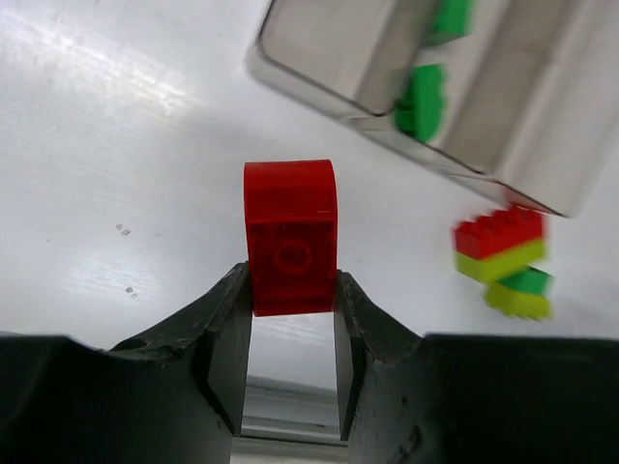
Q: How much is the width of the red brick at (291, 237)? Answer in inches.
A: 1.2 inches
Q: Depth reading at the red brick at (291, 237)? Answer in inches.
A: 4.9 inches
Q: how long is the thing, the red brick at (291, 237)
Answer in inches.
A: 2.1 inches
